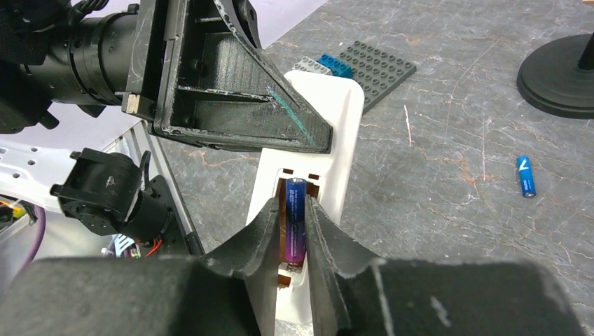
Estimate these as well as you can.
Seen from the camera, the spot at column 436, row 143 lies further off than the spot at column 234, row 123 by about 202 millimeters.
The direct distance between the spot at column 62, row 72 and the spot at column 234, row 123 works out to 121 millimeters.
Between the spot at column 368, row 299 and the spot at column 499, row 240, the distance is 308 millimeters.
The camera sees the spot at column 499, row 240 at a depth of 279 millimeters.
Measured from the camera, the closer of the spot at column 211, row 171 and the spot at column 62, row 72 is the spot at column 62, row 72.
